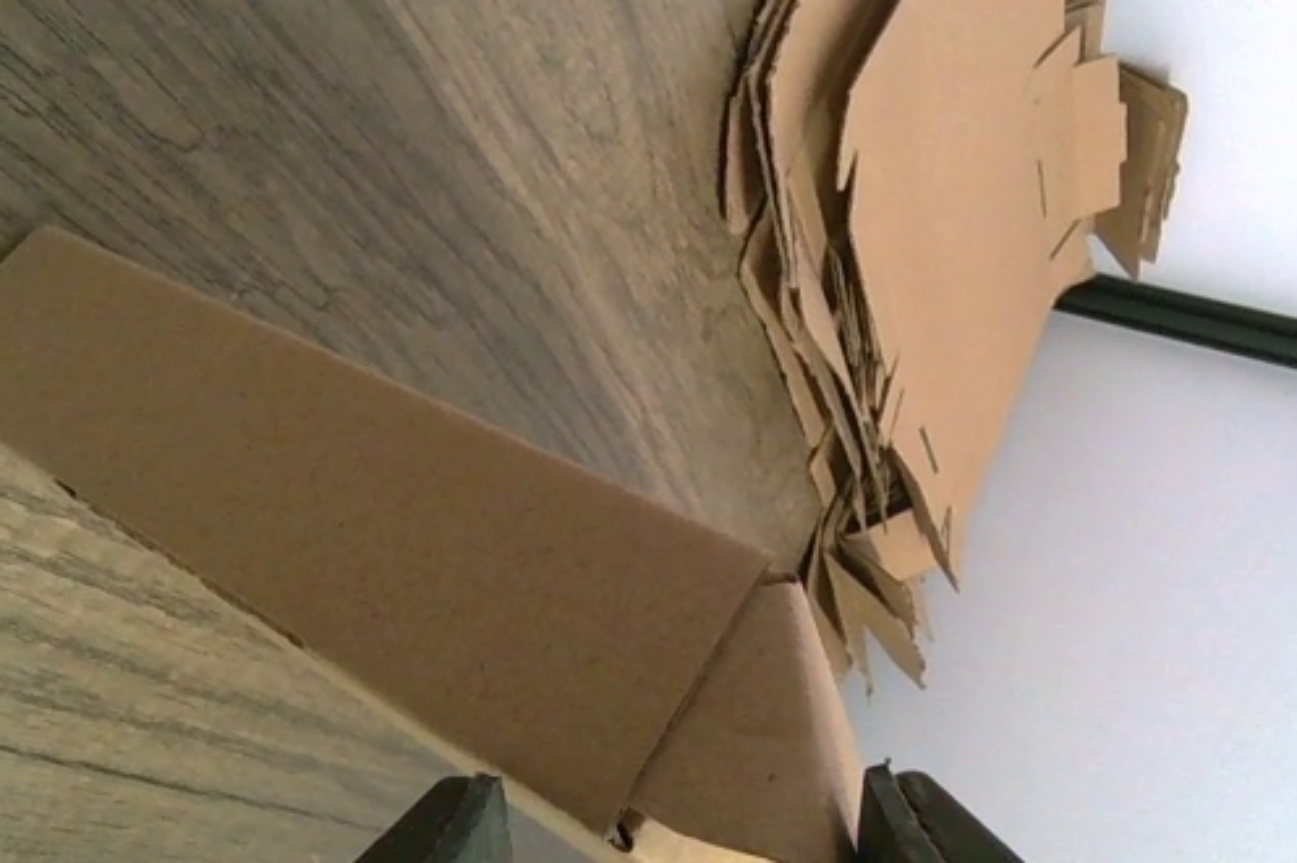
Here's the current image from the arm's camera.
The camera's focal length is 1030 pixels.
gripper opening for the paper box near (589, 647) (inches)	1.2
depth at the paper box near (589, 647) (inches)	3.9
